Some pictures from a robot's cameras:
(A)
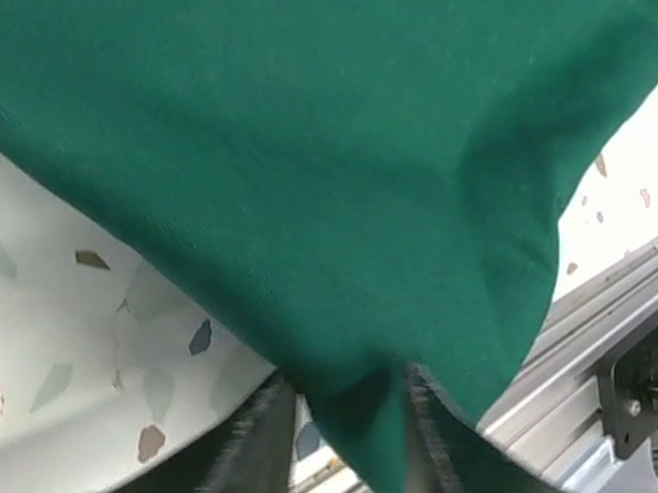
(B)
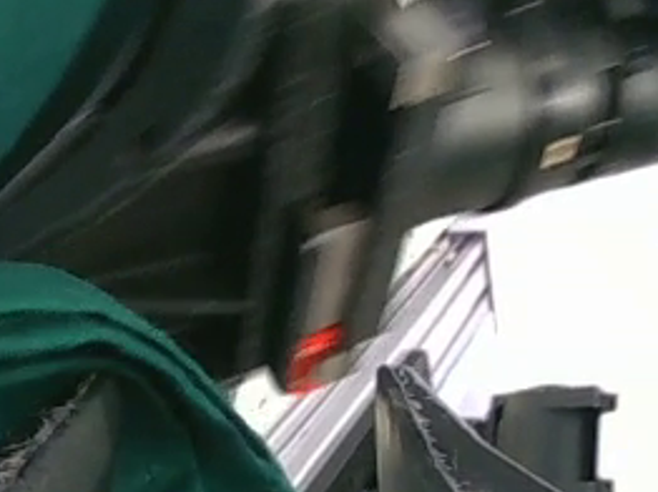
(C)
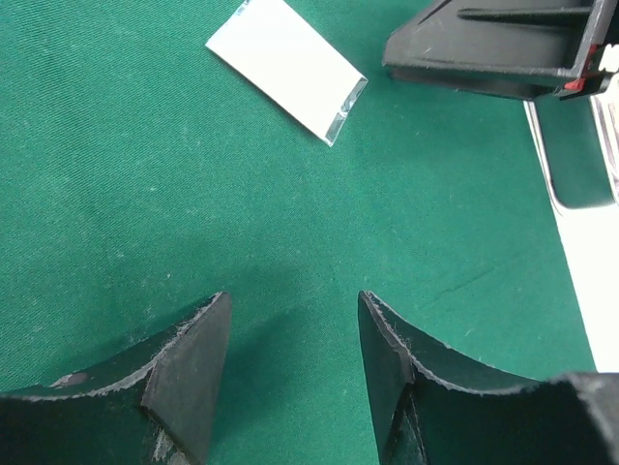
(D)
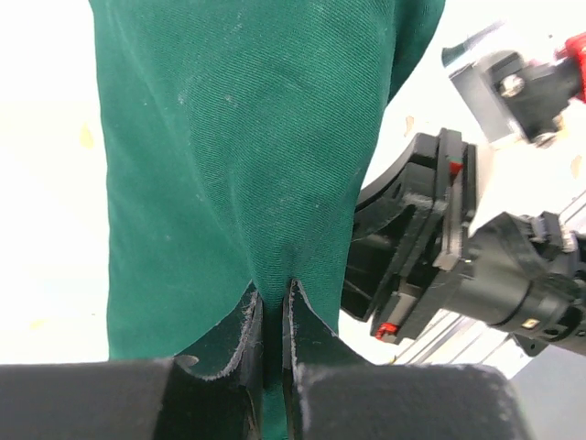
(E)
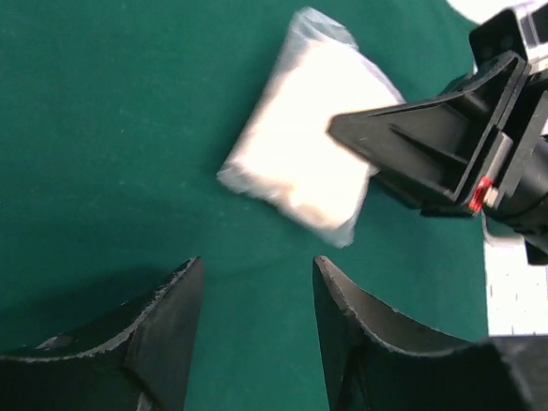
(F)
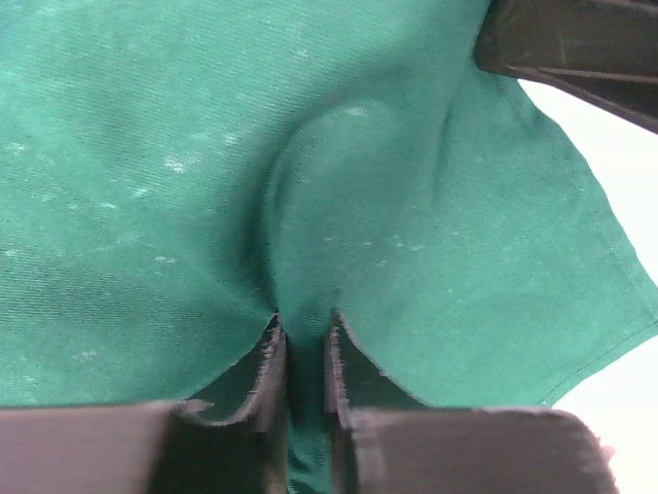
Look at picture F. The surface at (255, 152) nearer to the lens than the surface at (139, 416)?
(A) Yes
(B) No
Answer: (B)
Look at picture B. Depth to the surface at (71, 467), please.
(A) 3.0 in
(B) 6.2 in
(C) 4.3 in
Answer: (C)
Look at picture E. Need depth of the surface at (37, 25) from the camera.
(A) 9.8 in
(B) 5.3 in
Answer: (B)
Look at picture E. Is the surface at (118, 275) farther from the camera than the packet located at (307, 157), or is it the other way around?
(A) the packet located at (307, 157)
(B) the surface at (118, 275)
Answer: (A)
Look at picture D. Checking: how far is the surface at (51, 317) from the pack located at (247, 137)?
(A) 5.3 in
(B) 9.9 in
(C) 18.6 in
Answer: (B)
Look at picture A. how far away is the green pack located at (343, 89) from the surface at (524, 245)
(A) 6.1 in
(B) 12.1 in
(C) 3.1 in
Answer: (C)
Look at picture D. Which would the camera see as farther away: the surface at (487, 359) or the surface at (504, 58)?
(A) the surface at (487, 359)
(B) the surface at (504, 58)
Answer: (A)
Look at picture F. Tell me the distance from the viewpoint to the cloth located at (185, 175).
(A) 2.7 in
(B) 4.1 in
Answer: (B)
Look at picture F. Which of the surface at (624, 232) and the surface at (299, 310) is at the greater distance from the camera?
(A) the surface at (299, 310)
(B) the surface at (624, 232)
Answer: (B)
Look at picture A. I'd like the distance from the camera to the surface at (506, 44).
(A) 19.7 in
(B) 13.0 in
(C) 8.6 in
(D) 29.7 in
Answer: (C)
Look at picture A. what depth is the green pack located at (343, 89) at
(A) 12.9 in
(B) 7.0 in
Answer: (B)
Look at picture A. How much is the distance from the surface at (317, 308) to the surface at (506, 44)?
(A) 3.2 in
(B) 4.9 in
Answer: (B)
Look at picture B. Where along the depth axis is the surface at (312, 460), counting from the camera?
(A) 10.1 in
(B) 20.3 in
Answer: (B)
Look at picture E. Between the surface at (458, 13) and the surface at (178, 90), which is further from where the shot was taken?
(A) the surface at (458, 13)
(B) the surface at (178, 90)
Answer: (A)
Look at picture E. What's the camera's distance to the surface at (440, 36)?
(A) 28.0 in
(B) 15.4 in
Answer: (B)
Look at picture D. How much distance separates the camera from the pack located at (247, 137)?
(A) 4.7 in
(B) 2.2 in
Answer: (A)
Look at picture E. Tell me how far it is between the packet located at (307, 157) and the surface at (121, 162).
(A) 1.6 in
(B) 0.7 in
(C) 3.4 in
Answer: (C)
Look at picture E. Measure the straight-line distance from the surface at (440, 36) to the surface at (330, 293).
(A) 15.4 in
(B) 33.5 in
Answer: (A)
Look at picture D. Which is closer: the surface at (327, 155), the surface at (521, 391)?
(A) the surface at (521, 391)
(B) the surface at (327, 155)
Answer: (B)
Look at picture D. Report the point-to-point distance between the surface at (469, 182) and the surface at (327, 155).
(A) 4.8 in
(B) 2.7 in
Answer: (B)
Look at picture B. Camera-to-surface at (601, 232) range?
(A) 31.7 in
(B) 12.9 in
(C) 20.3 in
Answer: (A)
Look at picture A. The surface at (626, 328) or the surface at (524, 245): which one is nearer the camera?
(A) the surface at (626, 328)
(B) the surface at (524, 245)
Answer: (B)
